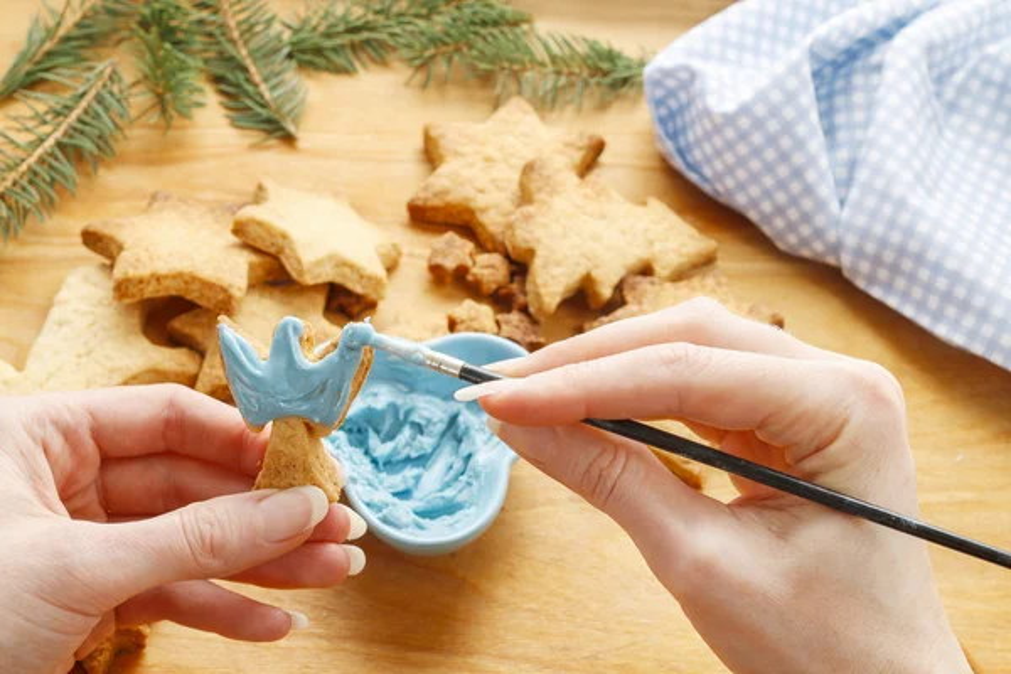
(1) How far away from the viewer does point <245, 265> sit?
Solution: In this image, the depth of point <245, 265> is roughly 25.0in.
(2) Distance of the star-shaped gingerbread cookie @ <181, 253> from the lens?
Solution: Along the camera's viewing axis, the star-shaped gingerbread cookie @ <181, 253> is 24.8in out.
(3) What's the distance to the blue ceramic bowl @ <443, 390> from the camera position?
Solution: The range from the camera to the blue ceramic bowl @ <443, 390> is 24.5in.
